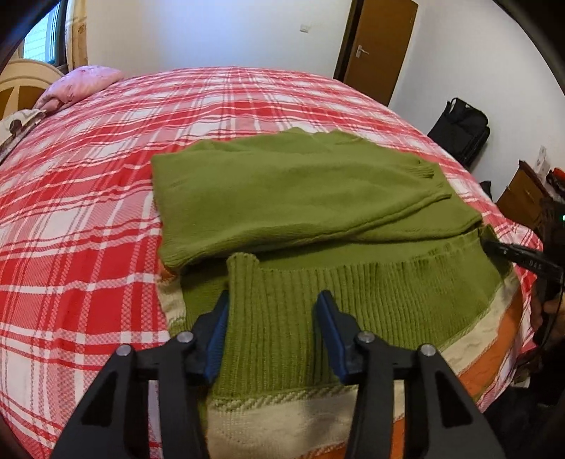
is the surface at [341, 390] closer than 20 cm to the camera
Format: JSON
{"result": true}
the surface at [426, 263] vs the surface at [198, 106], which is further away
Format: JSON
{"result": "surface at [198, 106]"}
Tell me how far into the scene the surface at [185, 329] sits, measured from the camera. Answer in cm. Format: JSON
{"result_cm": 10.0}
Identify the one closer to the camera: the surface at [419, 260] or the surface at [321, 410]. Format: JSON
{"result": "surface at [321, 410]"}
